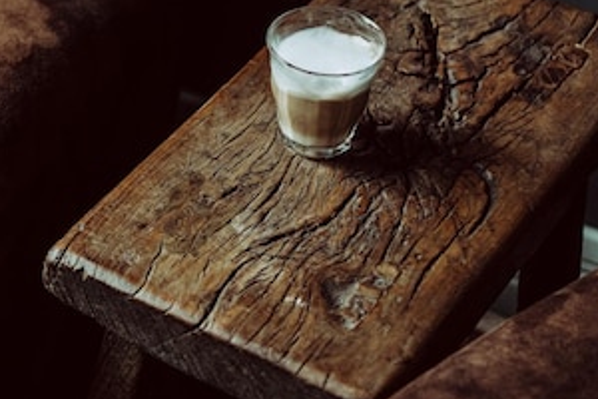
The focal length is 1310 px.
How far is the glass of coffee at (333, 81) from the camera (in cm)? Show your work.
Edges: (325, 4), (325, 159)
Physical span: about 13.9 cm
Span in the image = 159 - 4 = 155 px
Distance = focal length * physical span / span in the image = 1310 * 13.9 / 155 = 117.5 cm
